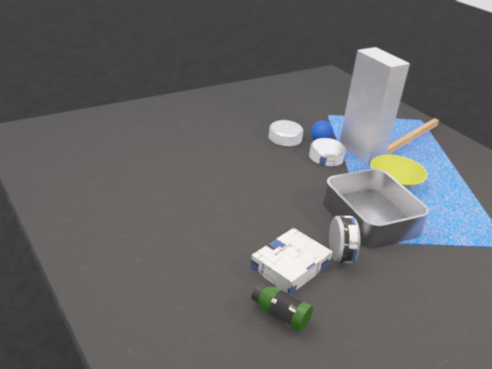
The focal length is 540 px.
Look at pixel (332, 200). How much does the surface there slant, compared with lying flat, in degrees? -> 90
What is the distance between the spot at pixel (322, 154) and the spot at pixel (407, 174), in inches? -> 8.0
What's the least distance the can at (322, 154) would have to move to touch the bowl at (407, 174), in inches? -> 2.7
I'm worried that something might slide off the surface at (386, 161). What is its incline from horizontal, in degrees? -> 44
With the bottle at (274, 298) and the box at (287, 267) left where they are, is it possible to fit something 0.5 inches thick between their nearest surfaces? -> Yes
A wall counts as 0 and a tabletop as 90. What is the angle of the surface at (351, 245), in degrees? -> 24
